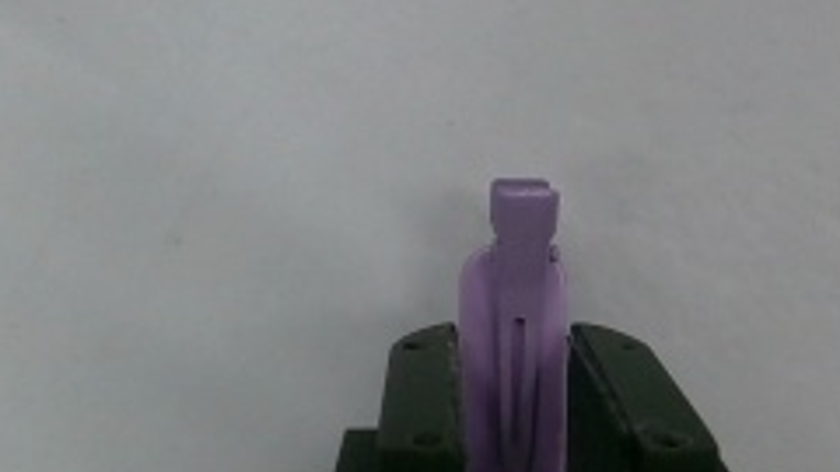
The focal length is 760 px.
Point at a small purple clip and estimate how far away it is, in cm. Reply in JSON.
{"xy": [519, 305], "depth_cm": 8.9}
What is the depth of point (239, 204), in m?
0.120
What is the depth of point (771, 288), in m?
0.116
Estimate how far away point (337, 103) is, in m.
0.117
